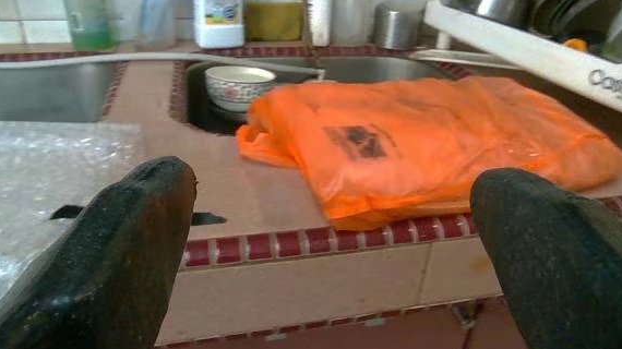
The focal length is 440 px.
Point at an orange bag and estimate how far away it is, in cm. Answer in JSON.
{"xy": [425, 151], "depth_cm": 31.3}
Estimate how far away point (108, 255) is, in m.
0.061
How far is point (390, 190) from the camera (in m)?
0.291
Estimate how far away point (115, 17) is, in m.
0.718
